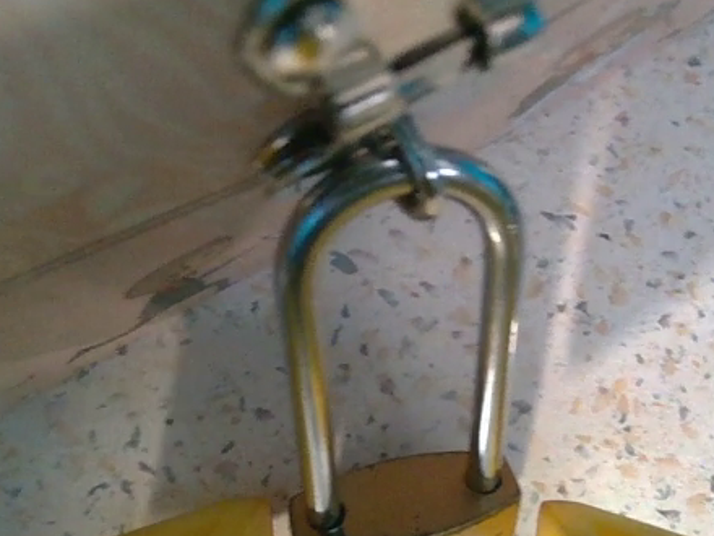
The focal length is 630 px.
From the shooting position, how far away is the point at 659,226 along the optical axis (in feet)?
0.381

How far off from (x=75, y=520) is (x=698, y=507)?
0.104 m

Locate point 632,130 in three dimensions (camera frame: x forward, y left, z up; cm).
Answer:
(11.9, -5.3, 2.6)

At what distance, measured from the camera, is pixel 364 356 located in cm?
10.4

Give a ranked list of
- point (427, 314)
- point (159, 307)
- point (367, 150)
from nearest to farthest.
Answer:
point (367, 150), point (159, 307), point (427, 314)

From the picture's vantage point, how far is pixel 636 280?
113 millimetres

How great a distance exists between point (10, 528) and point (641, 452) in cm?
10.2

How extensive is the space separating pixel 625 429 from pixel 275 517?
62 mm

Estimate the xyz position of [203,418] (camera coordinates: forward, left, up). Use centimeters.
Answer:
(9.9, 2.4, -2.4)

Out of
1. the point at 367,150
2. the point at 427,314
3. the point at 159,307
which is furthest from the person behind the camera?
the point at 427,314

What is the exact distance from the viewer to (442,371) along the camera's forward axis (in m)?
0.105

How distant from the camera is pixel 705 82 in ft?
0.405

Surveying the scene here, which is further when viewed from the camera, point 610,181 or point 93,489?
point 610,181

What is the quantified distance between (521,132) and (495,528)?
0.230ft

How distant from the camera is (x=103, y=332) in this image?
3.12 inches

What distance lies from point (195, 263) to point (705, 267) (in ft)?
0.309

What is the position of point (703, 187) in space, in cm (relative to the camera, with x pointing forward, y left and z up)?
(11.9, -6.7, 1.6)

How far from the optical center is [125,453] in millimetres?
97

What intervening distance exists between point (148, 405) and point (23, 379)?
0.069 ft

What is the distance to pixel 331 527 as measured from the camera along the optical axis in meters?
0.076

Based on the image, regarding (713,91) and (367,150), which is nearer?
(367,150)

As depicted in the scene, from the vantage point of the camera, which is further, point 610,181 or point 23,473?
point 610,181

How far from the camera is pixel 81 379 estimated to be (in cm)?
9.8
